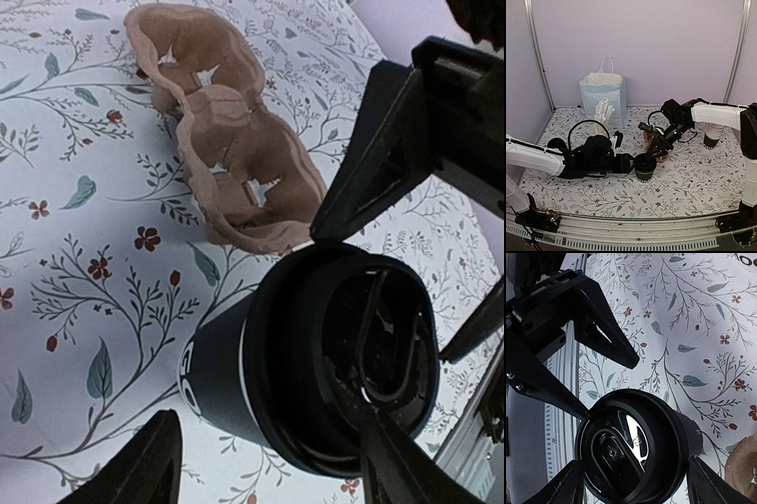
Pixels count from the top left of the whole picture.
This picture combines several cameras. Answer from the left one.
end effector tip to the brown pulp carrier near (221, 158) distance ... 19.7 centimetres
